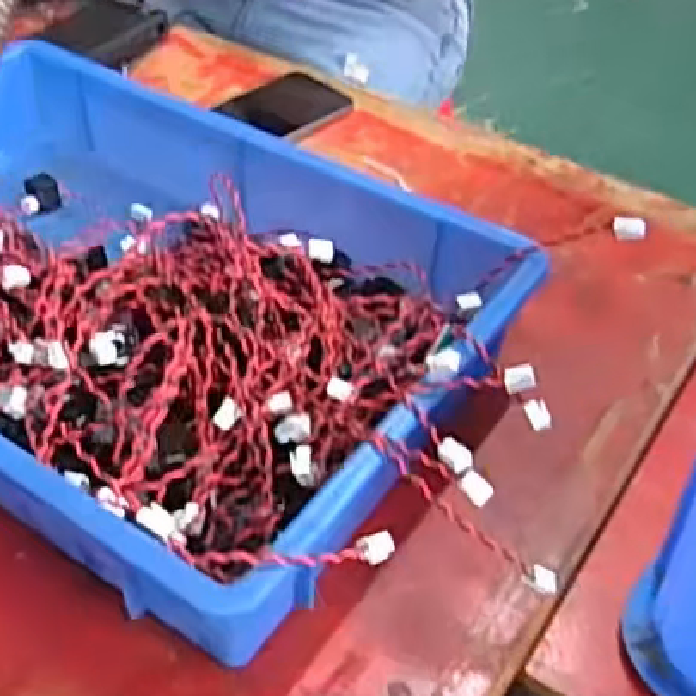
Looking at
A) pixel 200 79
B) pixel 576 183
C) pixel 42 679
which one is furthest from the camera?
pixel 200 79

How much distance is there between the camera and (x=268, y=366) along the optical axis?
0.513 meters

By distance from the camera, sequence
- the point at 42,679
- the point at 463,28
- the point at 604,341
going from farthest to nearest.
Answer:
1. the point at 463,28
2. the point at 604,341
3. the point at 42,679

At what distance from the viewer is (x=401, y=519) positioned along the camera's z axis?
505 millimetres

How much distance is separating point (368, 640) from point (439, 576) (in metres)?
0.050

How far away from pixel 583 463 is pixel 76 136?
425mm

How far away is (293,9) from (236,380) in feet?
2.338

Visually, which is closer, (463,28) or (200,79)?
(200,79)

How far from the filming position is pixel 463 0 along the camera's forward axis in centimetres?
116.6

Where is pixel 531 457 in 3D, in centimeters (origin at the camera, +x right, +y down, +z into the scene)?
(10.2, 6.1, 55.3)

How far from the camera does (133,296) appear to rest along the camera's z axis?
1.827 ft

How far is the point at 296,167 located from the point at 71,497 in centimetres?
27.7

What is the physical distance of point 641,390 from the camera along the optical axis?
0.588m

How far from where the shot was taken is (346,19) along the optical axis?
1076mm

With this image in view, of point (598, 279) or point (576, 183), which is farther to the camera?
point (576, 183)

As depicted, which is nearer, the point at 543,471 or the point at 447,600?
the point at 447,600

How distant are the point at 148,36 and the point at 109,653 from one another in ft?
1.861

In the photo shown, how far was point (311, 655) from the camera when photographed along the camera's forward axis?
0.466 m

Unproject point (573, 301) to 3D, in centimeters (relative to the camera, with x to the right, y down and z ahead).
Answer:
(14.8, -3.1, 65.2)

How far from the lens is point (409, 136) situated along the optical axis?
78.7 centimetres

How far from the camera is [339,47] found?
1053 millimetres

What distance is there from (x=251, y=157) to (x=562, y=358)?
23.6 centimetres

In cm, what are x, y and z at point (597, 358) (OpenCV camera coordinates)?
(15.3, 0.6, 61.3)
